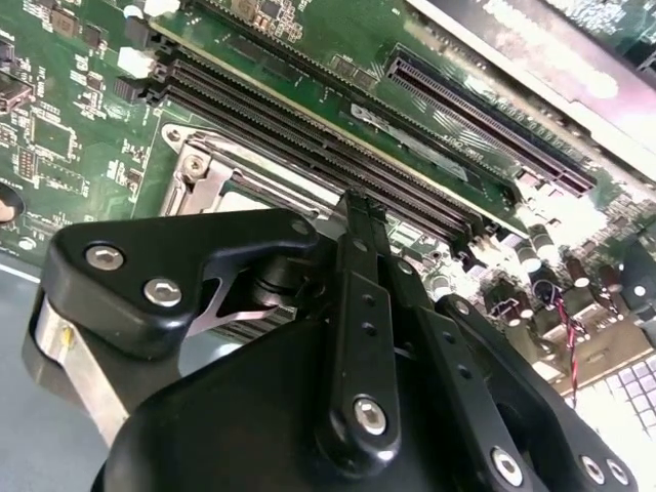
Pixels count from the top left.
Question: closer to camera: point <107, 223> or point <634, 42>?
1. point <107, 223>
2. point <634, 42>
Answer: 1

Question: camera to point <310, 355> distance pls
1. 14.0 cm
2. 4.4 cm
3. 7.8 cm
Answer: 3

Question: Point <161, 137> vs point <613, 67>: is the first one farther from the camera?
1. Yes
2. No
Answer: 1

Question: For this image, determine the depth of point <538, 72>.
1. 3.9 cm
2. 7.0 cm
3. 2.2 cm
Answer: 2

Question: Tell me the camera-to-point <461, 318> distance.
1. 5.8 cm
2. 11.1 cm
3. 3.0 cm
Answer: 2

